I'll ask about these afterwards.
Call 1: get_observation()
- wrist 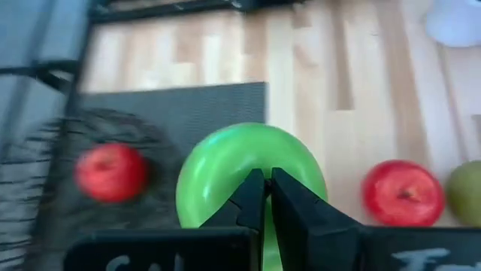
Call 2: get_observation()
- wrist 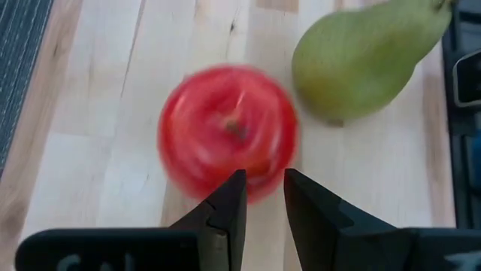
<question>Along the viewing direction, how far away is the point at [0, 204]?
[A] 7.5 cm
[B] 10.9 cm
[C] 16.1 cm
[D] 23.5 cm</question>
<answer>[C] 16.1 cm</answer>
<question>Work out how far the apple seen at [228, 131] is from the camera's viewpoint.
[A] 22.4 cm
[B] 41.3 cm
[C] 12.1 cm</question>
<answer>[C] 12.1 cm</answer>
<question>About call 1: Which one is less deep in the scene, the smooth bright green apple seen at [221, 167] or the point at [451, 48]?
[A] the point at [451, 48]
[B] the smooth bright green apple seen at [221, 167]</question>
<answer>[B] the smooth bright green apple seen at [221, 167]</answer>
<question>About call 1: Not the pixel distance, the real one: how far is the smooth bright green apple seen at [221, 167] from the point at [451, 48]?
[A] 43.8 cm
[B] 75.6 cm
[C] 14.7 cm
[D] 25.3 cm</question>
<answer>[A] 43.8 cm</answer>
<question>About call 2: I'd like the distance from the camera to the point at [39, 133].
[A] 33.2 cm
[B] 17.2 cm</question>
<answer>[B] 17.2 cm</answer>
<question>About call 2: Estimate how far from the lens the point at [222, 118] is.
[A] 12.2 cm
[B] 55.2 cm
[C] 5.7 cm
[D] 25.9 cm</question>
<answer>[A] 12.2 cm</answer>
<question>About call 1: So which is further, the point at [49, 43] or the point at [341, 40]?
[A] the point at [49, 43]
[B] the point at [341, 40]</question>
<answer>[A] the point at [49, 43]</answer>
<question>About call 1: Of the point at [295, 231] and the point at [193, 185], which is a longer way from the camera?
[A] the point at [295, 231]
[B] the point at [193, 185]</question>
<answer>[B] the point at [193, 185]</answer>
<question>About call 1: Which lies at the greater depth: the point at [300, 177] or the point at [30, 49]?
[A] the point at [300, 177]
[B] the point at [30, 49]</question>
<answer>[B] the point at [30, 49]</answer>
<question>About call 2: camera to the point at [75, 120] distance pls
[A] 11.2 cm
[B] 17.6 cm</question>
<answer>[B] 17.6 cm</answer>
